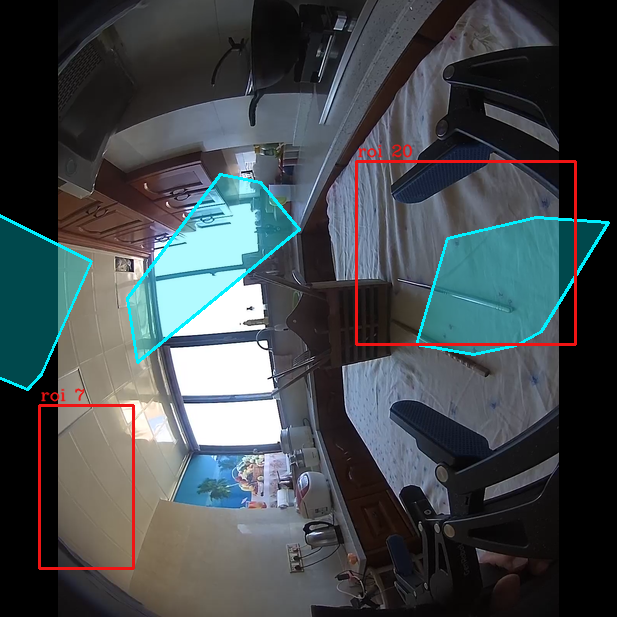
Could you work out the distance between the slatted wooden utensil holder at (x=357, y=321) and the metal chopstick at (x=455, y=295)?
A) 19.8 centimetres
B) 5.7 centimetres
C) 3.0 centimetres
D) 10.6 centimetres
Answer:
A
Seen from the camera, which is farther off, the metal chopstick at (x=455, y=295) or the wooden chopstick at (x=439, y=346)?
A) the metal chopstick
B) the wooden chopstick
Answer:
B
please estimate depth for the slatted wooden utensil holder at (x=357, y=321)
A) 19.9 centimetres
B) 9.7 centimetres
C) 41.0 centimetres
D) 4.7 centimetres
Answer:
C
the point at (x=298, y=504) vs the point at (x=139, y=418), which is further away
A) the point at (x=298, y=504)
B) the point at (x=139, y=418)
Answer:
B
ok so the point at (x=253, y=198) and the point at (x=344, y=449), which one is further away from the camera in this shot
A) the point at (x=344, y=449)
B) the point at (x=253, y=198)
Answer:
B
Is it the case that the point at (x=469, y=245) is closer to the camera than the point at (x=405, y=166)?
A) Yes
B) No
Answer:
A
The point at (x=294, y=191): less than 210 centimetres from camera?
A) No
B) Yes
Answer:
B
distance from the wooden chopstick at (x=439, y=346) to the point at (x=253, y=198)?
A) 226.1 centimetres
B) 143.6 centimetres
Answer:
A
